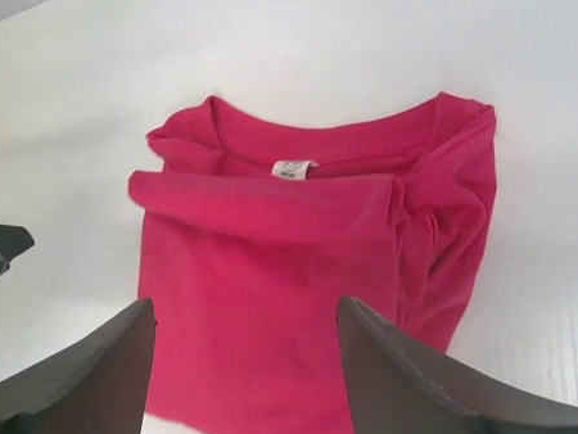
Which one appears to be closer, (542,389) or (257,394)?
(542,389)

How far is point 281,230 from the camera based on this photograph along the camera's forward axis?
0.32 meters

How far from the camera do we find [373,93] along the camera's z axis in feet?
1.13

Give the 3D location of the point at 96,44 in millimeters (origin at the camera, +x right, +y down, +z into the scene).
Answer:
(-185, -165, 478)

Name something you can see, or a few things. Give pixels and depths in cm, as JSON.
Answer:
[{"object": "small white neck tag", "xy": [293, 168], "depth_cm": 34.1}, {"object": "folded magenta-pink cloth t-shirt", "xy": [274, 310], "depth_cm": 32.6}]

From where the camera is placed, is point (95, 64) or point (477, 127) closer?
point (477, 127)

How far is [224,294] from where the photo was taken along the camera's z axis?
341 millimetres

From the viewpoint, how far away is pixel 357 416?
0.410ft

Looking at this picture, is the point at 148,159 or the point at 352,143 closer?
the point at 352,143

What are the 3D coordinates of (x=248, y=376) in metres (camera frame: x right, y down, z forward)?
(-0.028, 0.106, 0.326)

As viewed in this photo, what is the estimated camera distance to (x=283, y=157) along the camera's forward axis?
354mm

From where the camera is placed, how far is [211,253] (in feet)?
1.15

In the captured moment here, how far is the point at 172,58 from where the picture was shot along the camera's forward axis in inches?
17.16

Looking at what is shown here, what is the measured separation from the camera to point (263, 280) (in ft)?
1.08

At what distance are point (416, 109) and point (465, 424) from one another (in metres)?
0.28

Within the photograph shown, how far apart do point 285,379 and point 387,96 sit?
195 mm

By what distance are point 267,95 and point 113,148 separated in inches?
6.14

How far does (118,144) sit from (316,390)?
0.902ft
